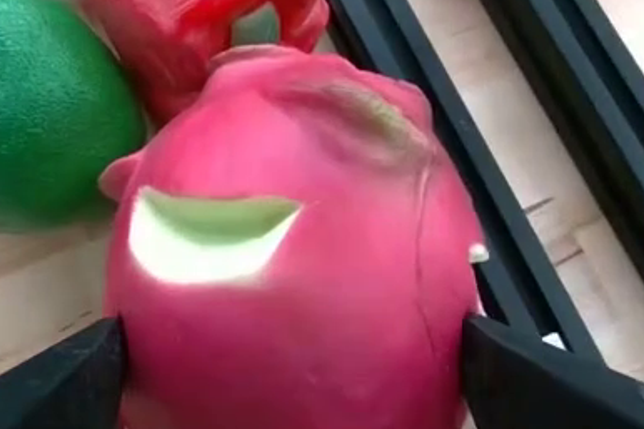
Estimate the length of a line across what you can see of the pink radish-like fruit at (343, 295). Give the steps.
Real size ≈ 7.2 cm
Endpoints: (107, 295), (477, 295)
Apparent size = 477 - 107 = 370 px
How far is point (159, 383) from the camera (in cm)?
9.9
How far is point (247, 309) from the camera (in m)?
0.093
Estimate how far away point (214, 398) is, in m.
0.096
